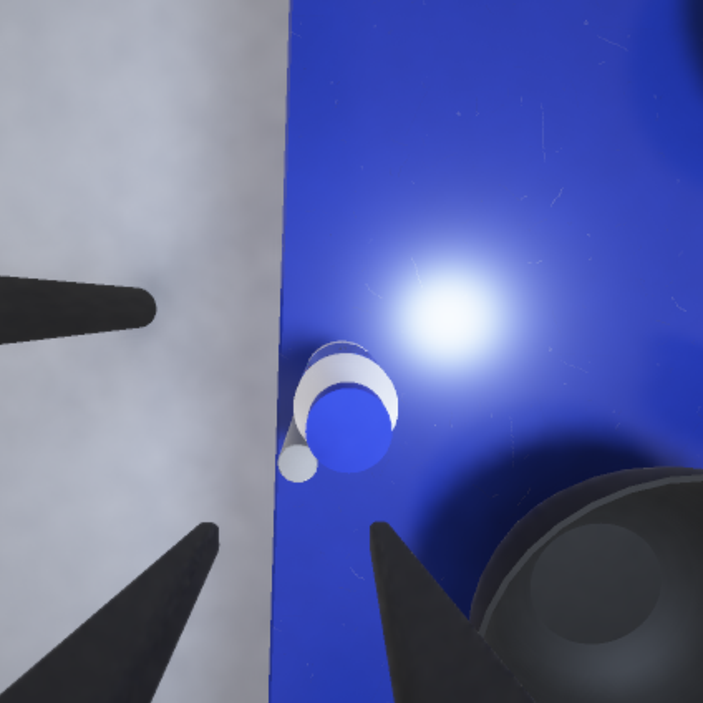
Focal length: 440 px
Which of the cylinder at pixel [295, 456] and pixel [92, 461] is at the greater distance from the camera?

pixel [92, 461]

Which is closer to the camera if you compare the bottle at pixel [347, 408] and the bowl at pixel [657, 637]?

the bottle

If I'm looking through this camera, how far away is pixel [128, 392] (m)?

0.985 m

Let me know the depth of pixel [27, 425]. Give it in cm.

98.2 cm

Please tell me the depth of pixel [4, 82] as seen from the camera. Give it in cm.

90.6 cm

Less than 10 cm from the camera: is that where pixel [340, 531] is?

no

